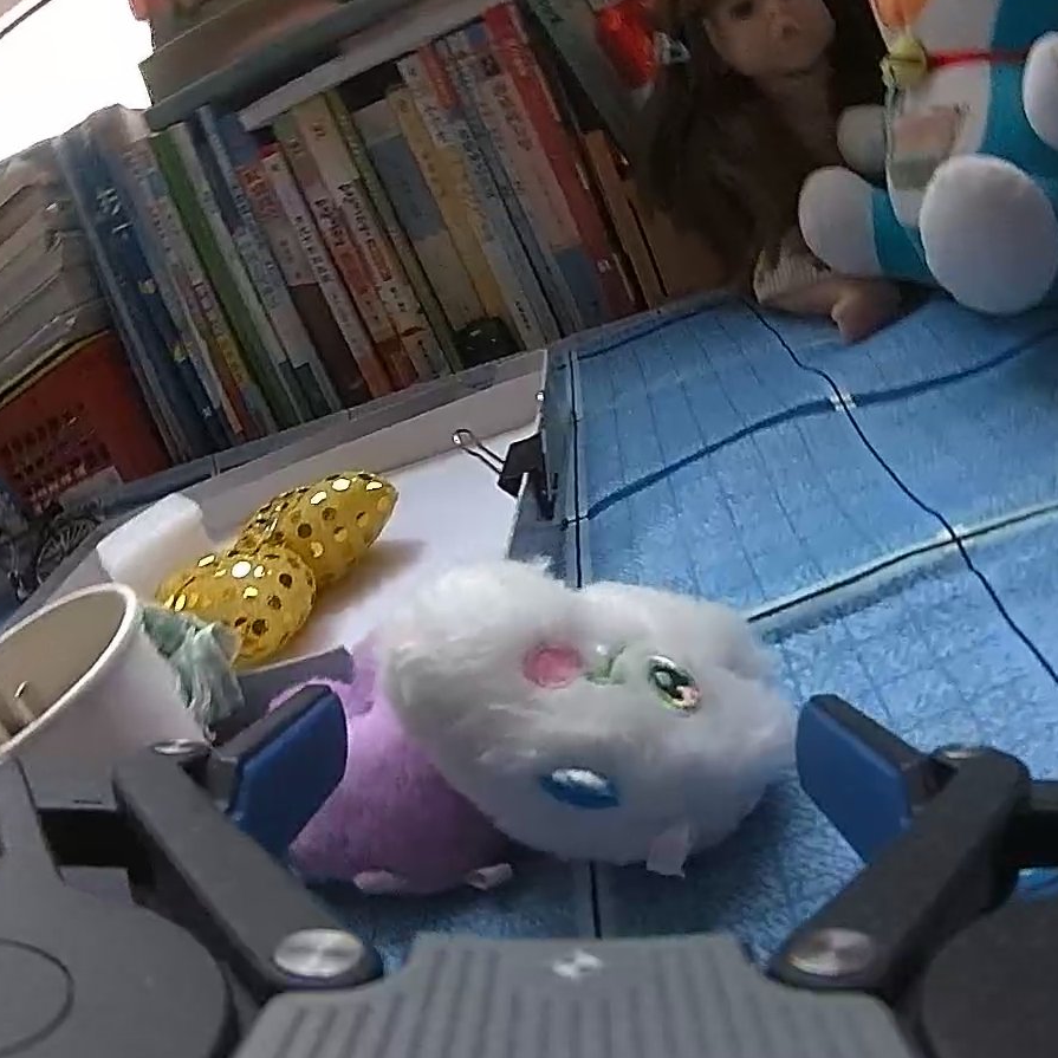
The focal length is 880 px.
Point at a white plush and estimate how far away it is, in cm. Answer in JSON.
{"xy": [620, 725], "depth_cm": 15.3}
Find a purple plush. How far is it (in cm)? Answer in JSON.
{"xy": [389, 831], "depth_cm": 17.8}
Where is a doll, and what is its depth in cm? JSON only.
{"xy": [770, 47], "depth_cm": 42.5}
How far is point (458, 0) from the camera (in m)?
0.521
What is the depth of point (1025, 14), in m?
0.272
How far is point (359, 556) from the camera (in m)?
0.356
